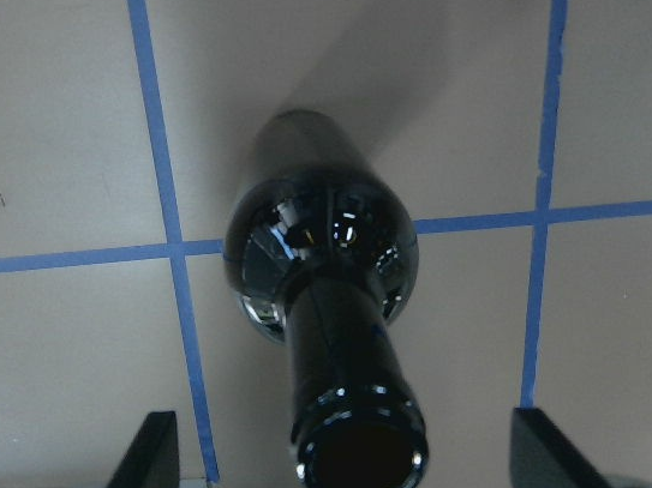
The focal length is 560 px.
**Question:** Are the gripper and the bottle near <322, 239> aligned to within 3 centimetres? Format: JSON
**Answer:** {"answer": false}

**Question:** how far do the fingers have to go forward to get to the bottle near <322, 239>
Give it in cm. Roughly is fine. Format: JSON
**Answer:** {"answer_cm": 3}

